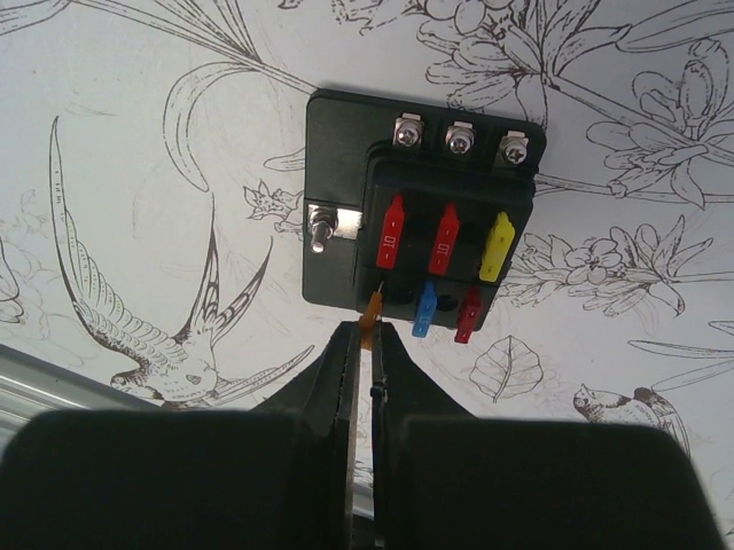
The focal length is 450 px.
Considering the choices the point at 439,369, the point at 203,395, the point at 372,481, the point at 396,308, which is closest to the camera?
the point at 372,481

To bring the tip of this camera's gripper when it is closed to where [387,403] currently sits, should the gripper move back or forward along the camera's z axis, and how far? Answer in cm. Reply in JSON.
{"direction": "back", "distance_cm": 6.9}

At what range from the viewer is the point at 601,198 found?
145 millimetres

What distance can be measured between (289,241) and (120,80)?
7.3cm

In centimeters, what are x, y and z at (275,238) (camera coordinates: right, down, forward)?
(-3.6, -1.5, 17.0)

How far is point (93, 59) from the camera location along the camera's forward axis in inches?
5.15

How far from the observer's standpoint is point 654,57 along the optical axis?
11.6 cm

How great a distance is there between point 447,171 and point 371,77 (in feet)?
0.11

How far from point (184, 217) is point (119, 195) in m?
0.02

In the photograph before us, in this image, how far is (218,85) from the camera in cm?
13.3

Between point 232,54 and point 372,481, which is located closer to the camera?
point 372,481

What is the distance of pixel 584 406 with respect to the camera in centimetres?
22.1

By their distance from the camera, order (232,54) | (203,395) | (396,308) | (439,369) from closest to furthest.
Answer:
(232,54) → (396,308) → (439,369) → (203,395)

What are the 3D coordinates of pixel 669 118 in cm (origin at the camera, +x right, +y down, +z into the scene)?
(8.4, -4.5, 12.6)

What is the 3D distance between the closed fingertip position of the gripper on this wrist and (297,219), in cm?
4.6

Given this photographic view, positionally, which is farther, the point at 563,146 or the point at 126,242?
the point at 126,242

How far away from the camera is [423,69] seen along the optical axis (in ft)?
0.41

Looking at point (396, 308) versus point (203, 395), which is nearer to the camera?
point (396, 308)

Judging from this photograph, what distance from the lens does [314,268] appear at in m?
0.17

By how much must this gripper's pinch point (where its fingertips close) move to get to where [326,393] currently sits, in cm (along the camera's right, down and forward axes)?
(-0.3, 0.4, -6.4)

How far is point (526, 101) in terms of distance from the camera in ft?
0.42

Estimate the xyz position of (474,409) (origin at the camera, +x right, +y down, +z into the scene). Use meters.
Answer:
(0.053, 0.068, 0.232)

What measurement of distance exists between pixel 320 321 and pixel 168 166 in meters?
0.09

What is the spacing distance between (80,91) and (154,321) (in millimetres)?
107

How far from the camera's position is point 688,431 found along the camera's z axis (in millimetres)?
227

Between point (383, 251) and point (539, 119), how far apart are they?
6.0cm

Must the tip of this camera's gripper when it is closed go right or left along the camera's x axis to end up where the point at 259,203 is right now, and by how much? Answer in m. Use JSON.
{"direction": "left", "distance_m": 0.034}
